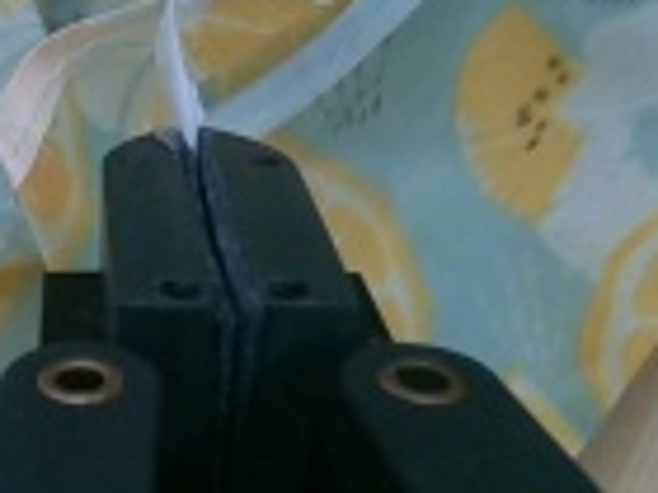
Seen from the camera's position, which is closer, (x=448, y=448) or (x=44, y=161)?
(x=448, y=448)

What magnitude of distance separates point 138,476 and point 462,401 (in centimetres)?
2.4

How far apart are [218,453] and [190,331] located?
1.1 centimetres

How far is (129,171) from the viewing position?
0.10 meters

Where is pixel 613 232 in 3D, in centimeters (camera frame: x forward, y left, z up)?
(17.9, -4.4, 0.3)

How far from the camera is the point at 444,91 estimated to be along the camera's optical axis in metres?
0.17

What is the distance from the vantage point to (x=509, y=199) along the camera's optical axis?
0.568 ft

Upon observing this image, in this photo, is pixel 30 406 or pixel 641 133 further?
pixel 641 133

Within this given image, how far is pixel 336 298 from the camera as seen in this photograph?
8.1 cm

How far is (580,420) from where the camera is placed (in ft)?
0.62

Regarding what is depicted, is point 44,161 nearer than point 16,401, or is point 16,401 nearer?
point 16,401

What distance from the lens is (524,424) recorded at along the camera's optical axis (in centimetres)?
7.2

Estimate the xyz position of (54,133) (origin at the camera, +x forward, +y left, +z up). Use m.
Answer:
(0.141, 0.039, 0.016)

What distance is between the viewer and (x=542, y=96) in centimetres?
17.4

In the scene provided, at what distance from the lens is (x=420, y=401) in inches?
2.91

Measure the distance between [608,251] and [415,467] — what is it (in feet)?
0.39

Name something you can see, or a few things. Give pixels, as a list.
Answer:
- white rim tape (180, 30)
